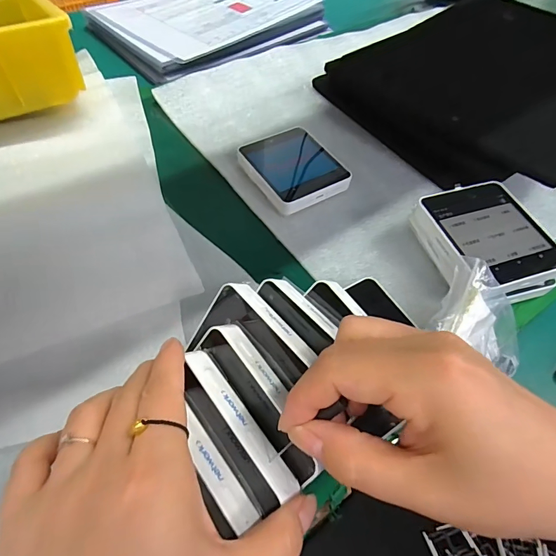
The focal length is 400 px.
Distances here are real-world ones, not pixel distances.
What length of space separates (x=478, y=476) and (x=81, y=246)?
314mm

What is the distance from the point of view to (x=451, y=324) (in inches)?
9.67

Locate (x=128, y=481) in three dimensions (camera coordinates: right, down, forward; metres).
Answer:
(-0.056, 0.076, 0.149)

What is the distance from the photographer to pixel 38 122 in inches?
16.91

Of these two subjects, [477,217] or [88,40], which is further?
[88,40]

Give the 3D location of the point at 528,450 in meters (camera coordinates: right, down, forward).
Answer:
(0.091, 0.063, 0.144)

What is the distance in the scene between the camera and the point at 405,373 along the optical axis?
146 millimetres

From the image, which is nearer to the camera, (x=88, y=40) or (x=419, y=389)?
(x=419, y=389)

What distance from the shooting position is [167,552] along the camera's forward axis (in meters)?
0.138

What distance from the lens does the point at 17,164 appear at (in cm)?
36.4

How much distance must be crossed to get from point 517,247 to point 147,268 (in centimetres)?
29.3

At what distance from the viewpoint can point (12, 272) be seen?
30.7 centimetres

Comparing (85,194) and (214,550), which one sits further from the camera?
(85,194)

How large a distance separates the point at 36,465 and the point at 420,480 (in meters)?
0.165

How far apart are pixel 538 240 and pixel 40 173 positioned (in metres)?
0.429

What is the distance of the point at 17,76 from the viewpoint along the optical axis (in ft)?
1.222

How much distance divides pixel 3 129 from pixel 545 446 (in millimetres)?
524

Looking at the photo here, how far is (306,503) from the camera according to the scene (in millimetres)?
184

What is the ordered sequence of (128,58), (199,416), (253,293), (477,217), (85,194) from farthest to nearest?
(128,58)
(85,194)
(477,217)
(253,293)
(199,416)

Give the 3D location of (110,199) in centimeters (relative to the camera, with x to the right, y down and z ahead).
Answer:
(-15.0, -7.0, 35.5)

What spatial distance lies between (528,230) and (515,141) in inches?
3.91

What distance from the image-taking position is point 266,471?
18.7 cm

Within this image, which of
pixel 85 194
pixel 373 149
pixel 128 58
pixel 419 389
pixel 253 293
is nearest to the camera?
pixel 419 389
